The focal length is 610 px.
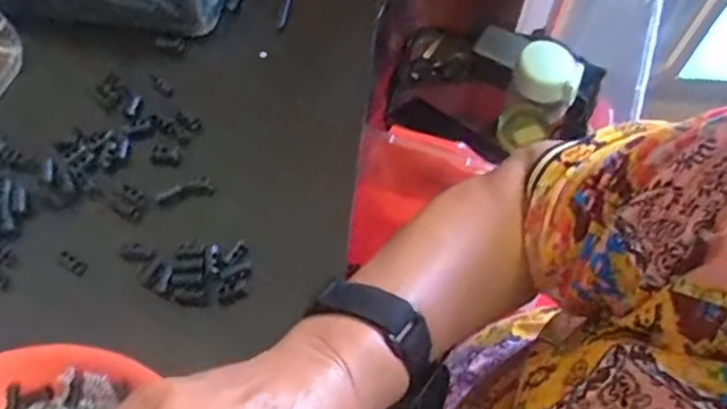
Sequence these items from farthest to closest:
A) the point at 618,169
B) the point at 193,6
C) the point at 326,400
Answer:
the point at 193,6 > the point at 618,169 > the point at 326,400

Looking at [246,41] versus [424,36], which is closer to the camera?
[246,41]

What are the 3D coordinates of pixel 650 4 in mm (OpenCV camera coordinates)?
(329, -229, 694)

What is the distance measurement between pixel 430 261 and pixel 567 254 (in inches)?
2.94

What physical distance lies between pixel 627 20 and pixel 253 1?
0.461m

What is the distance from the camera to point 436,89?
0.801 m

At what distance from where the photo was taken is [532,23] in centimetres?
76.6

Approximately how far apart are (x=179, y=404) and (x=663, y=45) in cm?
115.9

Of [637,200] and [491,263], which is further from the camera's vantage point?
[491,263]

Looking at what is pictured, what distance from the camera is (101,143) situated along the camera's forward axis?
42.8cm

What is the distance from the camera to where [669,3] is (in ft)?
3.306

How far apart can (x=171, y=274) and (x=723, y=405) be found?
307 mm

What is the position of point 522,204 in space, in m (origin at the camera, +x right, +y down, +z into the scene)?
(0.093, 0.000, 0.354)

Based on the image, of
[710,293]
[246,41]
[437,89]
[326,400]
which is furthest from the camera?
[437,89]

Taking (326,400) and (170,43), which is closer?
(326,400)

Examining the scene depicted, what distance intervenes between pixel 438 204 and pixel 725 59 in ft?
4.920

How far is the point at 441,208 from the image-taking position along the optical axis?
36.6 cm

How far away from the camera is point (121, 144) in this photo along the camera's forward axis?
1.422 feet

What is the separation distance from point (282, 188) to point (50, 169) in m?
0.224

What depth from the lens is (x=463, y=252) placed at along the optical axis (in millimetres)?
341

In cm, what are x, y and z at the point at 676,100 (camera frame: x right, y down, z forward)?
(68.1, -22.5, 130.5)

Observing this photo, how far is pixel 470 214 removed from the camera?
1.158ft

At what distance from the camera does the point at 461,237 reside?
0.344 metres
